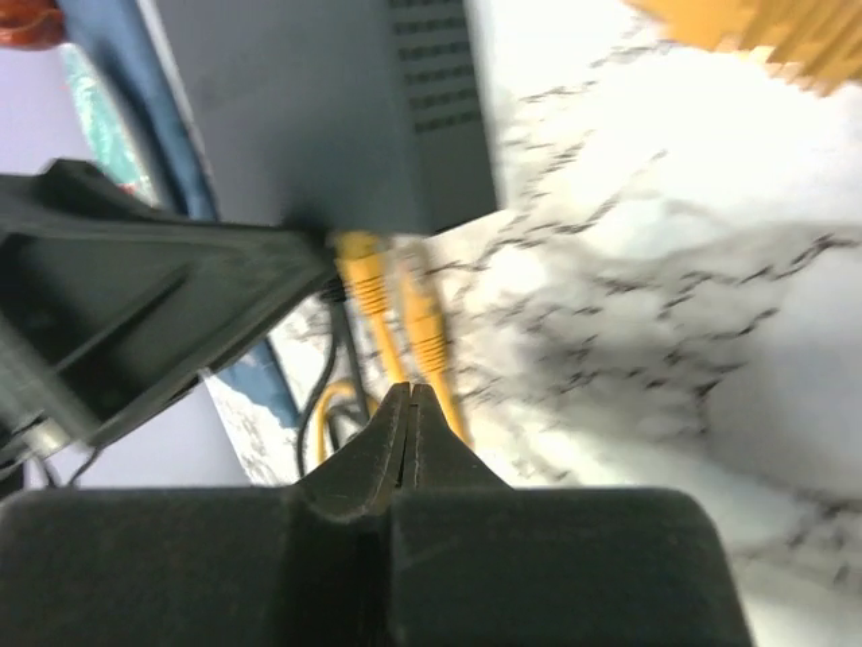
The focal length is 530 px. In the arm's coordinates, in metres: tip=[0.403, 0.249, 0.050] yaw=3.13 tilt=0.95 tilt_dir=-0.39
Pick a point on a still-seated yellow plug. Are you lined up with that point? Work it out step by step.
Still-seated yellow plug: at (420, 299)
Going straight down, the gripper lands at: (491, 357)
Error right in the picture ≈ -0.026 m
Error up in the picture ≈ 0.012 m
Picture right, in the arm's axes = (cos(yaw), sin(yaw)) = (cos(3.13), sin(3.13)) = (-1.000, 0.012)
Picture up, in the arm's axes = (-sin(yaw), cos(yaw)) = (-0.012, -1.000)
Move = error right × picture right + error up × picture up = -0.026 × (-1.000, 0.012) + 0.012 × (-0.012, -1.000) = (0.026, -0.012) m
Goal = tip + move = (0.403, 0.249) + (0.026, -0.012) = (0.429, 0.237) m
Distance to move = √(0.026² + (-0.012)²) = 0.029 m
Lined up (within 0.02 m)? 0.029 ≥ 0.02, so no
